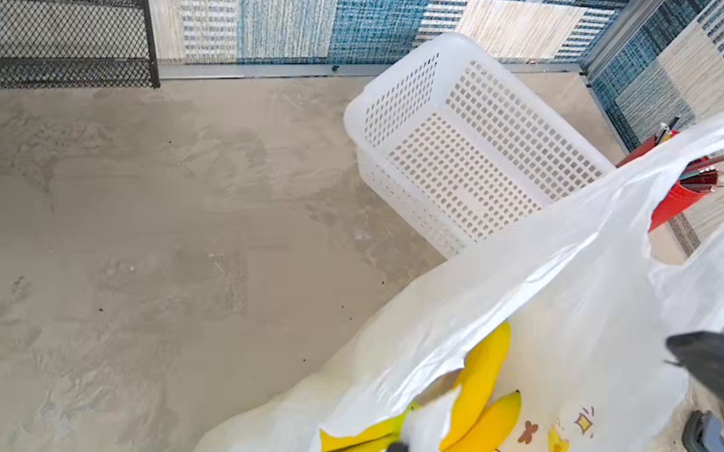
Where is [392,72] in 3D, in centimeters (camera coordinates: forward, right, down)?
(55.6, 4.1, -18.0)

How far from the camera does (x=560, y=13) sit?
742 millimetres

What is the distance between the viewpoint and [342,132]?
0.63 m

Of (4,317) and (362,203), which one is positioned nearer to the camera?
(4,317)

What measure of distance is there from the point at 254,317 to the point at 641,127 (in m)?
0.79

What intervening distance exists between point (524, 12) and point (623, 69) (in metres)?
0.28

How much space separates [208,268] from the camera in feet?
1.66

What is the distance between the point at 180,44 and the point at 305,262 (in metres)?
0.32

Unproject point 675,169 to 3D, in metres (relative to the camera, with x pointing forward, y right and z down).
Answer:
(0.187, 0.143, -0.024)

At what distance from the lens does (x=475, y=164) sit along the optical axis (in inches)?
26.12

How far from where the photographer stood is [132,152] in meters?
0.55

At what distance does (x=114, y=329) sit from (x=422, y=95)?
1.499ft

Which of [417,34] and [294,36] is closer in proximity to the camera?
[294,36]

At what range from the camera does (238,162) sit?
0.57 meters

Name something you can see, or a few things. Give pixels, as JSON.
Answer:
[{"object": "yellow banana", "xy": [479, 393]}]

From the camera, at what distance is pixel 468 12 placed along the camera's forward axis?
0.69 metres

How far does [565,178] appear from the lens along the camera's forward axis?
627mm

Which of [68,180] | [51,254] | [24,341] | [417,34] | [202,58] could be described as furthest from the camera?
[417,34]
